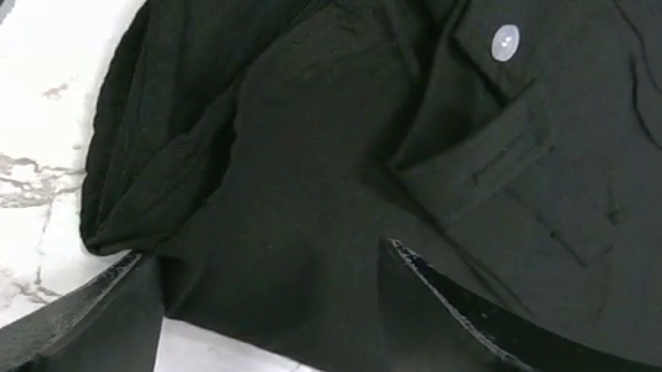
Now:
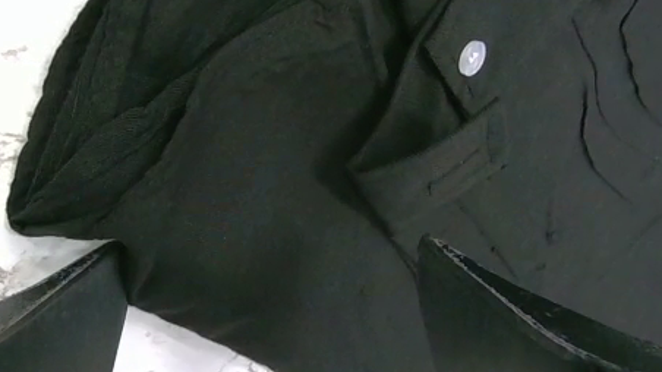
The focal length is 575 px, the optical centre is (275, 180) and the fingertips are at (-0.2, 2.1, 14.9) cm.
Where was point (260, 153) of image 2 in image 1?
[301, 161]
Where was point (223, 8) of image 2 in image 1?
[250, 25]
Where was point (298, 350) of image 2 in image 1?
[353, 354]
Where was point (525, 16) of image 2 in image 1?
out of view
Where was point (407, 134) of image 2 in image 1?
[446, 126]
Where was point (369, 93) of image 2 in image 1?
[404, 89]
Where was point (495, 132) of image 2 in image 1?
[537, 114]
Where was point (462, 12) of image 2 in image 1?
out of view
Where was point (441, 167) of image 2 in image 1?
[485, 156]
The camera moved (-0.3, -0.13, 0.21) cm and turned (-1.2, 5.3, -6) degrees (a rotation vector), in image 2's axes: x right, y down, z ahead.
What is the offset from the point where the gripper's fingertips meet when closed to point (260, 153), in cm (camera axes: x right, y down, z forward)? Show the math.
Match in image 1: (301, 161)
Lens distortion: small
With the camera's turn undone = (301, 161) rotated by (1.2, -5.3, 6) degrees = (250, 149)
Parallax in x = 250 - 260 = -10 px
Pixels from centre = 250 - 275 = -25 px
Depth = (focal length · move right - pixels from centre · move ahead) / parallax = (575 · (-0.3) - (-25) · 0.21) / (-10) = (-172.5 - (-5.25)) / (-10) = -167.25 / (-10) = 16.7 cm
Right of the camera = (x - centre x) · depth / focal length = (260 - 275) · 16.7 / 575 = -0.4 cm
Down from the camera = (y - centre y) · depth / focal length = (153 - 180) · 16.7 / 575 = -0.8 cm
Offset = (right, down, depth) - fingertips = (-0.4, -0.8, 16.7) - (-0.2, 2.1, 14.9) = (-0.2, -2.9, 1.8) cm
Is that point where the fingertips would close? no
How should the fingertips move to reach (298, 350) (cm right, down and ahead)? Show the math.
Match in image 1: (353, 354)
Lens distortion: too large to triangulate
Depth by eye ≈ 20.3 cm
Right of the camera = (x - centre x) · depth / focal length = (298 - 275) · 20.3 / 575 = 0.8 cm
Down from the camera = (y - centre y) · depth / focal length = (350 - 180) · 20.3 / 575 = 6.0 cm
Offset = (right, down, depth) - fingertips = (0.8, 6.0, 20.3) - (-0.2, 2.1, 14.9) = (1.0, 3.9, 5.4) cm
Is that point where the fingertips would close? no
